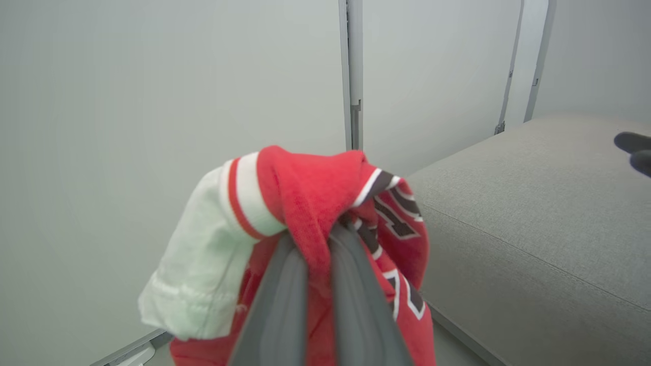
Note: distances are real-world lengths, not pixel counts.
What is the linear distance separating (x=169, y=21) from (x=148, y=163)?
0.269m

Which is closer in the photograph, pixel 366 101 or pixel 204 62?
pixel 204 62

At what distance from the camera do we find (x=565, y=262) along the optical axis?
34.3cm

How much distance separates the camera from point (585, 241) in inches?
13.87

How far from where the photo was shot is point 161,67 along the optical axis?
1.483ft

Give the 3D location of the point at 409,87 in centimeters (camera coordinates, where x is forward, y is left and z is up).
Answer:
(87.3, -29.5, 30.9)

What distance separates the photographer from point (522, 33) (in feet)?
3.825

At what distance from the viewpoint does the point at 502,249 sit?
0.399 m

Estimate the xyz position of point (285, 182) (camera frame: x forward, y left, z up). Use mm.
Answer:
(78, 13, -2)

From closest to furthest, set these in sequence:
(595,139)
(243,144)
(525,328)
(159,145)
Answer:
(525,328) < (159,145) < (243,144) < (595,139)

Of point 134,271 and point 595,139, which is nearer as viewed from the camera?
point 134,271

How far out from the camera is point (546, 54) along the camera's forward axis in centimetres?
108.5

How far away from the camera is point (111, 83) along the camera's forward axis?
0.416 m

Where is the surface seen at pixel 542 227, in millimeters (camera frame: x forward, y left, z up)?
(391, -351, -85)

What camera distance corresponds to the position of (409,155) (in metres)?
1.008

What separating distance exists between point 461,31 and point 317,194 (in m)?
1.163

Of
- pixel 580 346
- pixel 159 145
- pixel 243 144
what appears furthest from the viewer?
pixel 243 144

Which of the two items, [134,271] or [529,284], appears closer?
[529,284]

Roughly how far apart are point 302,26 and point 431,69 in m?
0.557

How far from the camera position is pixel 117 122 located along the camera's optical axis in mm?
438

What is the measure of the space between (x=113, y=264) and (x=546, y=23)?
1.751 meters

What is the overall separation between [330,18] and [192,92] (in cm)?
38.5

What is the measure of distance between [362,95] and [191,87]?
473 millimetres
